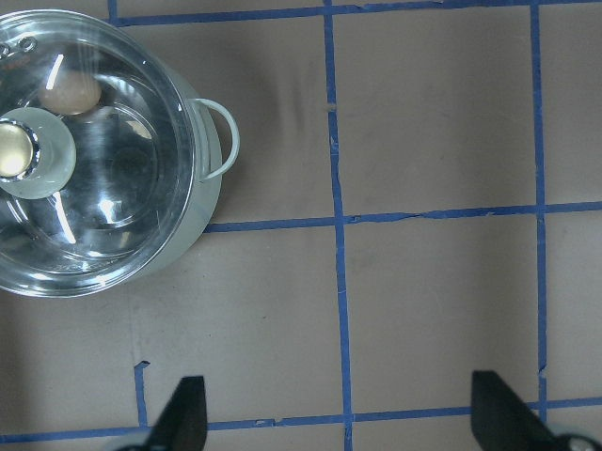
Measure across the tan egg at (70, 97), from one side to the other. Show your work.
Physical size ≈ 4.3 cm
Edge pixels: (70, 70), (70, 115)
Apparent size = 115 - 70 = 45 px
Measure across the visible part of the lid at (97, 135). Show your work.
Physical size ≈ 22.8 cm
Edge pixels: (97, 21), (97, 290)
Apparent size = 290 - 21 = 269 px
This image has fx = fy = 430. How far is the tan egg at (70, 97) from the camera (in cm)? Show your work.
Depth = focal length · physical size / apparent size = 430 · 4.3 / 45 = 41.1 cm
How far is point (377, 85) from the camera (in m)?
0.49
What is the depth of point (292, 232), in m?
0.51
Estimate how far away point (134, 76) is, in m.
0.41
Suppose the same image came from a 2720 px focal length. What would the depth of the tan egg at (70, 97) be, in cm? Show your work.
Depth = focal length · physical size / apparent size = 2720 · 4.3 / 45 = 259.9 cm
